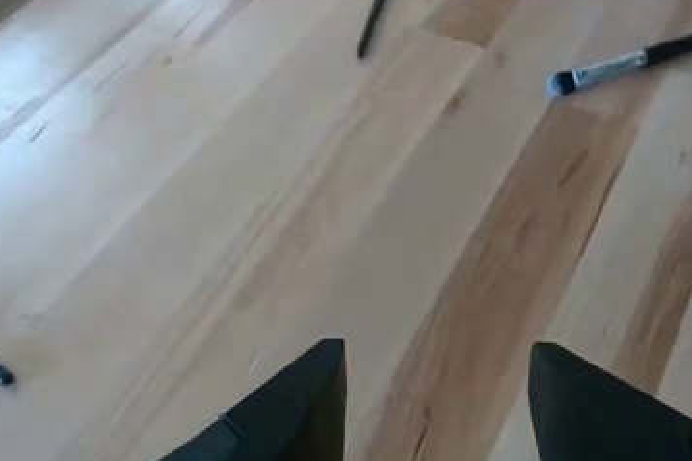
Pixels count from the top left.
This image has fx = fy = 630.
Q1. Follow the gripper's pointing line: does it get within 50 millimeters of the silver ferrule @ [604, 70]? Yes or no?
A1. No.

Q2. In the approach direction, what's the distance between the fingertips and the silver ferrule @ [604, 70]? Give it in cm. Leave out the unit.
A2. 22.9

